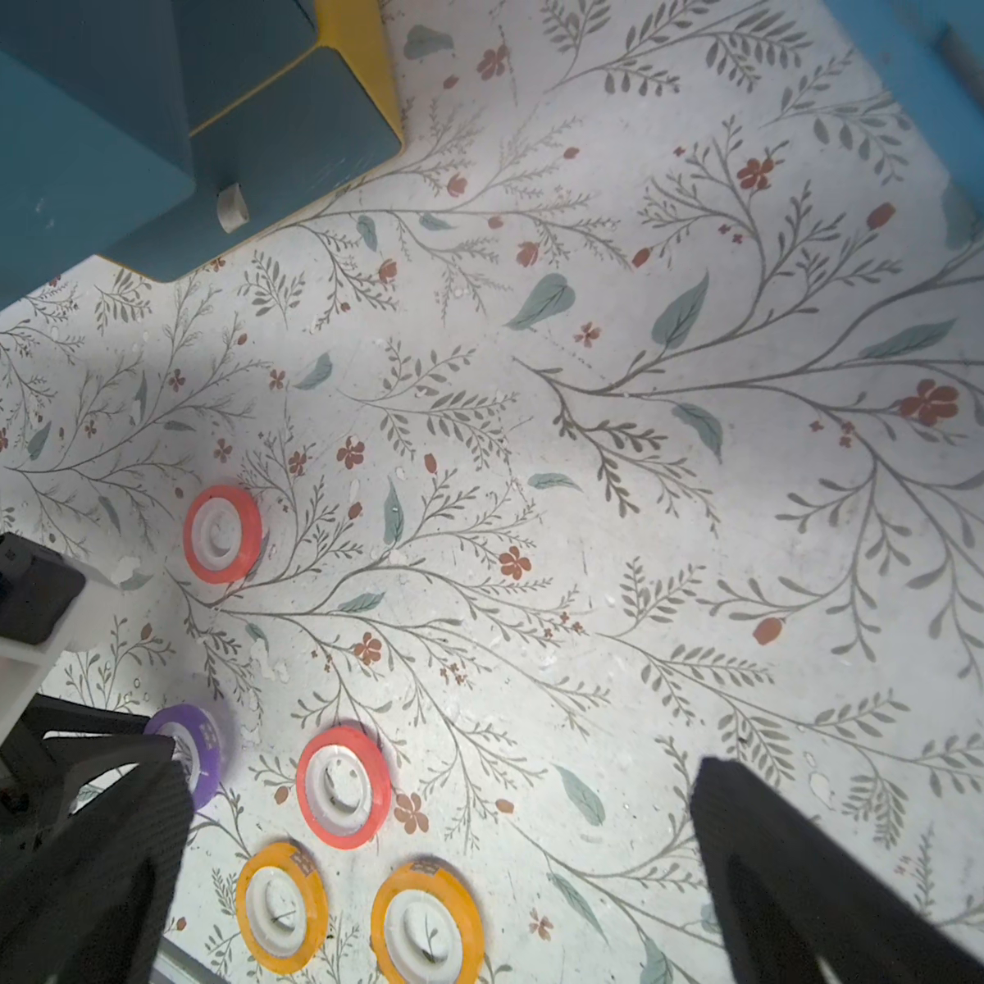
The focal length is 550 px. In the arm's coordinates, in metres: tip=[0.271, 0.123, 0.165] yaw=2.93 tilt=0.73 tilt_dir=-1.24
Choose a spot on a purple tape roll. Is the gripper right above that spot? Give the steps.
Purple tape roll: pixel (180, 722)
Spot straight below the gripper: (596, 660)
Offset right in the picture ≈ -0.226 m
Offset up in the picture ≈ -0.046 m
Picture right, in the arm's axes = (cos(yaw), sin(yaw)) = (cos(2.93), sin(2.93)) = (-0.978, 0.210)
Picture up, in the arm's axes = (-sin(yaw), cos(yaw)) = (-0.210, -0.978)
Move = offset right * picture right + offset up * picture up = -0.226 * (-0.978, 0.210) + (-0.046) * (-0.210, -0.978) = (0.231, -0.002) m
Goal = tip + move = (0.271, 0.123) + (0.231, -0.002) = (0.502, 0.121) m
Distance to move = sqrt(0.231^2 + (-0.002)^2) = 0.231 m
Lined up (within 0.02 m)? 0.231 >= 0.02, so no
